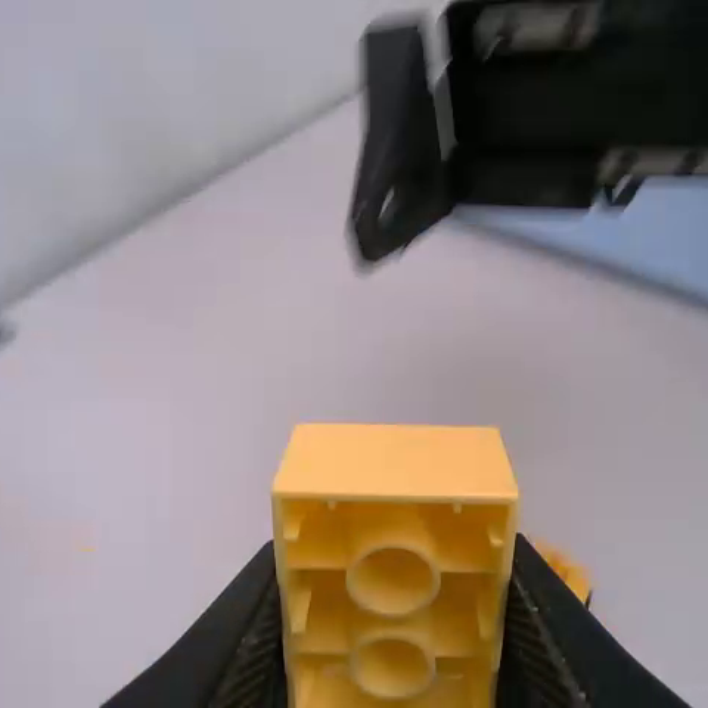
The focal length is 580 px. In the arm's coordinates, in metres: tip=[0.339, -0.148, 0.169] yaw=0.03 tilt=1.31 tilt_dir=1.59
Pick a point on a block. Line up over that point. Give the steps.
Block: pixel (397, 515)
Where the gripper would land: (397, 568)
Error right in the picture ~ 0.000 m
Error up in the picture ~ -0.004 m
Picture right, in the arm's axes = (cos(yaw), sin(yaw)) = (cos(0.03), sin(0.03)) = (1.000, 0.030)
Picture up, in the arm's axes = (-sin(yaw), cos(yaw)) = (-0.030, 1.000)
Move = error right * picture right + error up * picture up = 0.000 * (1.000, 0.030) + (-0.004) * (-0.030, 1.000) = (0.000, -0.004) m
Goal = tip + move = (0.339, -0.148) + (0.000, -0.004) = (0.339, -0.152) m
Length of the move = sqrt(0.000**2 + (-0.004)**2) = 0.004 m
Lined up to begin with (within 0.02 m)? 0.004 < 0.02, so yes
